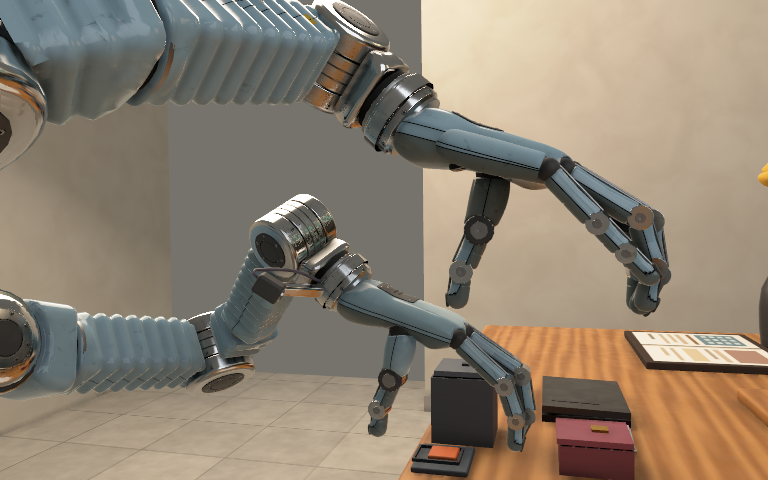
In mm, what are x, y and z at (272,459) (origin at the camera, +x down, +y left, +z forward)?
(1120, 569, 3125)

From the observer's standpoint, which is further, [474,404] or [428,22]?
[428,22]

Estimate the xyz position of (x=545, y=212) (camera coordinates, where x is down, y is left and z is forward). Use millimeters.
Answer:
(-166, -975, 3695)

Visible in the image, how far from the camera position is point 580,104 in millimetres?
3625

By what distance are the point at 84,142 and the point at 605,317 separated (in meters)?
3.582

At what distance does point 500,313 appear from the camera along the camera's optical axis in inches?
148.92

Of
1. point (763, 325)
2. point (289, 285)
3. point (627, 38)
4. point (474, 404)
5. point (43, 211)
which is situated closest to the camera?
point (289, 285)

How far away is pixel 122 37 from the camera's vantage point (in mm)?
282

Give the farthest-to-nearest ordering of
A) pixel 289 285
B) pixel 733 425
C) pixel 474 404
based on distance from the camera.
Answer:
pixel 733 425
pixel 474 404
pixel 289 285

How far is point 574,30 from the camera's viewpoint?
362.0cm

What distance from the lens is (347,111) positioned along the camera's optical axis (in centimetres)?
45.8

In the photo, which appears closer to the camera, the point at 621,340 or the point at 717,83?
the point at 621,340

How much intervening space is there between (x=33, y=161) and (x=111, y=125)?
30.80 inches

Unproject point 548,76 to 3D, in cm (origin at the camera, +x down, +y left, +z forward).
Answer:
(-97.9, -98.5, 366.6)

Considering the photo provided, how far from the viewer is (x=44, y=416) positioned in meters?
3.836

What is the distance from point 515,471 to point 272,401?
3.303m

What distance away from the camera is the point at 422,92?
0.445 metres

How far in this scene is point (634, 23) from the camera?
353.5cm

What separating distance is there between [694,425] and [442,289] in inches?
102.27

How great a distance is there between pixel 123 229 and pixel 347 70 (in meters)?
4.530

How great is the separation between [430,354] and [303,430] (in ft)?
3.018

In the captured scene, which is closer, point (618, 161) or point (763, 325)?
point (763, 325)

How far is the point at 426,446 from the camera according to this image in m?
1.147
